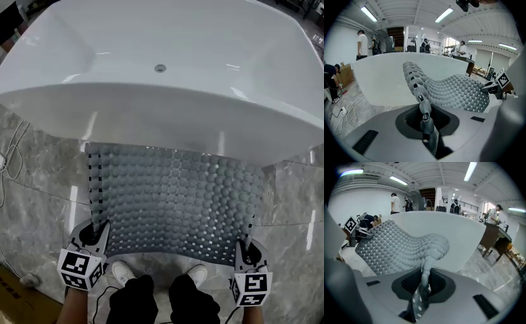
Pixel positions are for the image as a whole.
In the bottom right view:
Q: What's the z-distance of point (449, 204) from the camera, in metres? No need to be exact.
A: 2.13m
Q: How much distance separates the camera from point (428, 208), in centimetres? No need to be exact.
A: 272cm
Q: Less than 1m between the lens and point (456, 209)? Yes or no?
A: No
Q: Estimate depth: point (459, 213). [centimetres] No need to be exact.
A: 173cm
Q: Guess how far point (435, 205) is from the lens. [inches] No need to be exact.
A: 105in
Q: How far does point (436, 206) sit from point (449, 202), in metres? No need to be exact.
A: 0.96m
